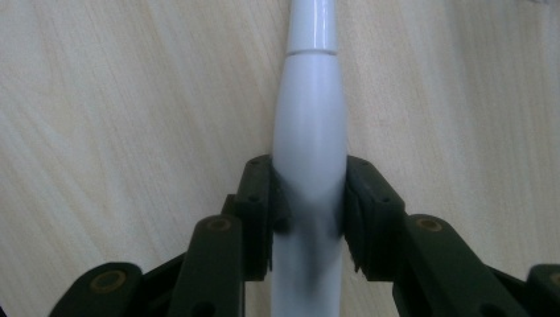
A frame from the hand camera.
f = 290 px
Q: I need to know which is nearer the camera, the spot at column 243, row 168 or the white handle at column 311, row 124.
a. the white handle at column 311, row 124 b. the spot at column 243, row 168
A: a. the white handle at column 311, row 124
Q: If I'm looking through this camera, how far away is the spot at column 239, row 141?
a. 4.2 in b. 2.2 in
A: a. 4.2 in
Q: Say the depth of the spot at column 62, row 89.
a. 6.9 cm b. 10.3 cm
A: b. 10.3 cm
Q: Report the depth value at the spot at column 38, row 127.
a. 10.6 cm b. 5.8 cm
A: a. 10.6 cm
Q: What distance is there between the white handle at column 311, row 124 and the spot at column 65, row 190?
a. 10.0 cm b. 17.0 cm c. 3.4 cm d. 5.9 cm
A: a. 10.0 cm
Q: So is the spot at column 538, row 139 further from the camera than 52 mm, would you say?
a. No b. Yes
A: b. Yes
